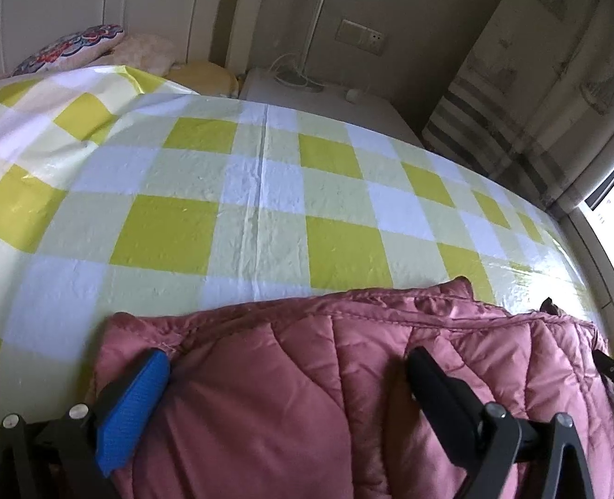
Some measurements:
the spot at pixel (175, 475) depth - 2.6 inches
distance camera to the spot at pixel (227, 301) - 5.6 inches
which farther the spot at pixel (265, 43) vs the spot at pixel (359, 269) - the spot at pixel (265, 43)
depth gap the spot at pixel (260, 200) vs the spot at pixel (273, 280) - 1.4 inches
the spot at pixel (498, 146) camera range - 25.2 inches
